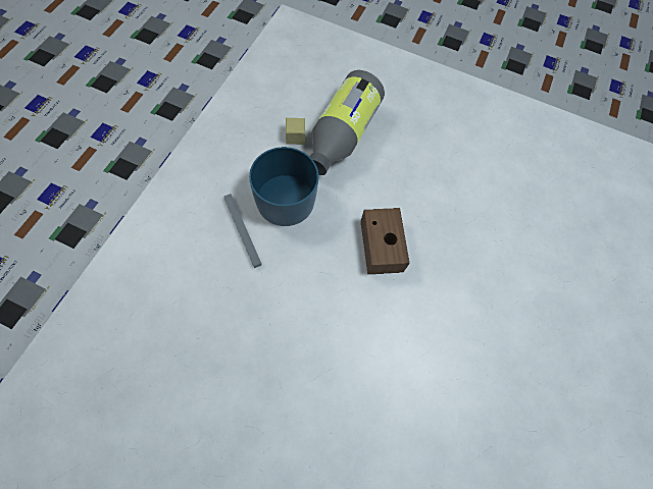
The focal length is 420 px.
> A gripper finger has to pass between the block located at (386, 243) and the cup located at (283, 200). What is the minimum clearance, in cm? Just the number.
6.3
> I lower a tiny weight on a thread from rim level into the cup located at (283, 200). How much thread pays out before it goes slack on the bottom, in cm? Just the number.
5.8
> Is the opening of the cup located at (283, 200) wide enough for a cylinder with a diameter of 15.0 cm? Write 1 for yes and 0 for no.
0
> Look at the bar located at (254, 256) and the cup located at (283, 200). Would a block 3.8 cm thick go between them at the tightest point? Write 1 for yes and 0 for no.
0
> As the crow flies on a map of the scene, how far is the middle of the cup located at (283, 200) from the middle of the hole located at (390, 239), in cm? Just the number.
14.8
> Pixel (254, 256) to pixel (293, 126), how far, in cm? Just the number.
19.1
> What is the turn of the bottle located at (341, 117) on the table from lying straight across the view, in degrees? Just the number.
64
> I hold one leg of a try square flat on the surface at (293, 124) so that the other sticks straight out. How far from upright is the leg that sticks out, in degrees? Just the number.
0
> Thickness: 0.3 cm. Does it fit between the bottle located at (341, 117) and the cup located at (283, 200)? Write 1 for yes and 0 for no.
1
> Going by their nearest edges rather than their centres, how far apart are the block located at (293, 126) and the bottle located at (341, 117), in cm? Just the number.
0.9
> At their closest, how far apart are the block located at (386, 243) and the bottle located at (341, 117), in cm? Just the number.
7.2
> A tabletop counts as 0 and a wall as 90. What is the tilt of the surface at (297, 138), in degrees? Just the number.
88
